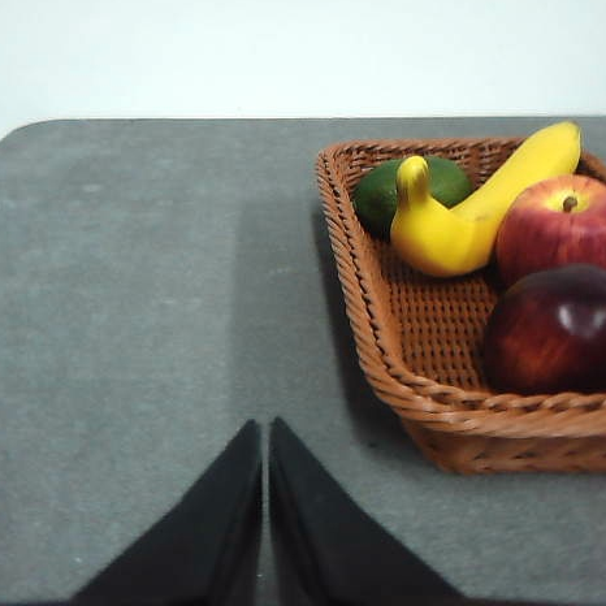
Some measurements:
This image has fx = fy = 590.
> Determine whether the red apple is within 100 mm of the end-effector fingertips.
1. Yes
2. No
2. No
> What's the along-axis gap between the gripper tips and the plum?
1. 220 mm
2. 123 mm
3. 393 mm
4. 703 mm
2. 123 mm
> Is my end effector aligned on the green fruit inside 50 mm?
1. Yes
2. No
2. No
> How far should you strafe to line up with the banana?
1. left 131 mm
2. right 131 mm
2. right 131 mm
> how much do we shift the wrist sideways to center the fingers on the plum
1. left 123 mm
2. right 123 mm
2. right 123 mm
